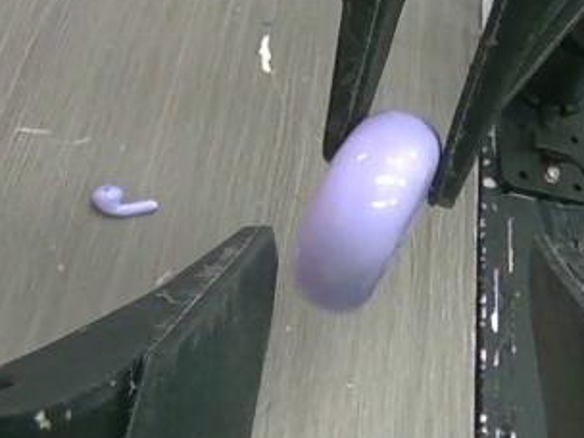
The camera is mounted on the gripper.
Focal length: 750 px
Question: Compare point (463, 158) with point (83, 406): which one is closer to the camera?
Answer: point (83, 406)

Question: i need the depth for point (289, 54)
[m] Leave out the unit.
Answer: 0.503

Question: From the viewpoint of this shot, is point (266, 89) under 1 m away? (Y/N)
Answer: Y

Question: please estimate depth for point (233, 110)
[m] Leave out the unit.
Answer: 0.473

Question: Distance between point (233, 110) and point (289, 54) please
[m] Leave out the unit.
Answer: 0.062

